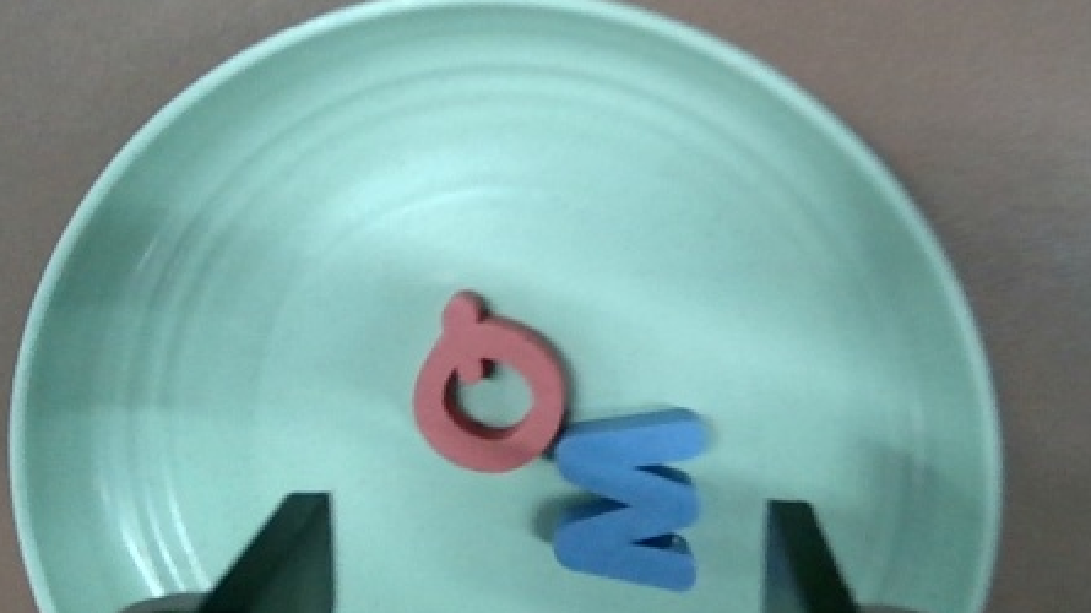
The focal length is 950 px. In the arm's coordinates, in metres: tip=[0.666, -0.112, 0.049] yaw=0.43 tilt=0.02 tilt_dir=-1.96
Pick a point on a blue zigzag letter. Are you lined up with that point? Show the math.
Blue zigzag letter: pixel (619, 535)
Going straight down, the gripper lands at: (564, 470)
Error right in the image ≈ 0.011 m
Error up in the image ≈ -0.015 m
Image right, in the arm's axes = (cos(yaw), sin(yaw)) = (cos(0.43), sin(0.43)) = (0.909, 0.417)
Image up, in the arm's axes = (-sin(yaw), cos(yaw)) = (-0.417, 0.909)
Move = error right × image right + error up × image up = 0.011 × (0.909, 0.417) + (-0.015) × (-0.417, 0.909) = (0.016, -0.009) m
Target = tip + move = (0.666, -0.112) + (0.016, -0.009) = (0.682, -0.121) m
Length of the move = √(0.016² + (-0.009)²) = 0.018 m
Lined up (within 0.02 m)? 0.018 < 0.02, so yes
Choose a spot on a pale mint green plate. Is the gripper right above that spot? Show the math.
Pale mint green plate: pixel (587, 163)
Going straight down, the gripper lands at: (564, 470)
Error right in the image ≈ 0.005 m
Error up in the image ≈ 0.067 m
Image right, in the arm's axes = (cos(yaw), sin(yaw)) = (cos(0.43), sin(0.43)) = (0.909, 0.417)
Image up, in the arm's axes = (-sin(yaw), cos(yaw)) = (-0.417, 0.909)
Move = error right × image right + error up × image up = 0.005 × (0.909, 0.417) + 0.067 × (-0.417, 0.909) = (-0.023, 0.063) m
Target = tip + move = (0.666, -0.112) + (-0.023, 0.063) = (0.643, -0.049) m
Length of the move = √((-0.023)² + 0.063²) = 0.067 m
Lined up (within 0.02 m)? 0.067 ≥ 0.02, so no
